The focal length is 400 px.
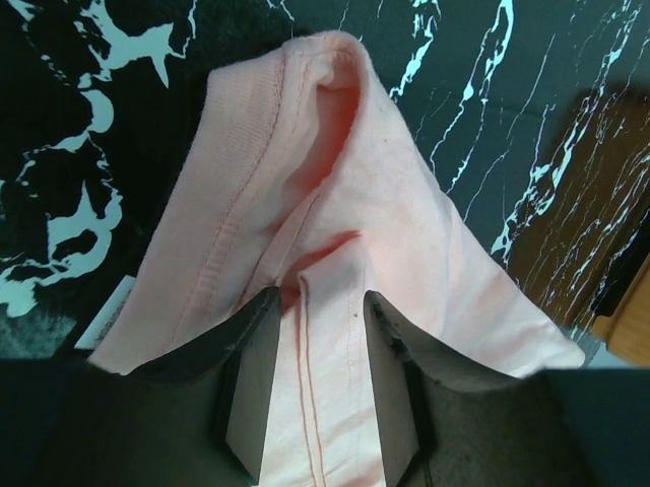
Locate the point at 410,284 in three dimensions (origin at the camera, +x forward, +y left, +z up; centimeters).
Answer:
(18.9, -4.0, -1.8)

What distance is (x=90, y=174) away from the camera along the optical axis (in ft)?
0.329

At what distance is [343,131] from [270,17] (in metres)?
0.041

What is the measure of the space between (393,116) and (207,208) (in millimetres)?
70

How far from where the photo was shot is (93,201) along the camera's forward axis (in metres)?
0.103

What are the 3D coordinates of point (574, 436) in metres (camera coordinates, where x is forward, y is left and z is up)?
(0.030, -0.019, -0.015)

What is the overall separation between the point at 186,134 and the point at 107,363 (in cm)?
7.5

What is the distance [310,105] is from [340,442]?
17.7 cm

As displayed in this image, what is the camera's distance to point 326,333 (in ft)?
0.541

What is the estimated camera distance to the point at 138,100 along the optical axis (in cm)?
9.9

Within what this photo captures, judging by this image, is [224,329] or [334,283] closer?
[224,329]

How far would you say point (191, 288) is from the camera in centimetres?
13.0

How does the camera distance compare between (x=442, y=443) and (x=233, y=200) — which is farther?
(x=233, y=200)

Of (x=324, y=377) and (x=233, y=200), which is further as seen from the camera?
(x=324, y=377)

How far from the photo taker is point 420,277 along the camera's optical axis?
19.0cm

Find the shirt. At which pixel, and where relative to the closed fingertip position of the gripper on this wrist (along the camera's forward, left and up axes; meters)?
(335,183), offset (-0.015, -0.005, 0.041)

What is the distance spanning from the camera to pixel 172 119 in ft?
0.349

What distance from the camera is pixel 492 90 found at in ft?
0.613
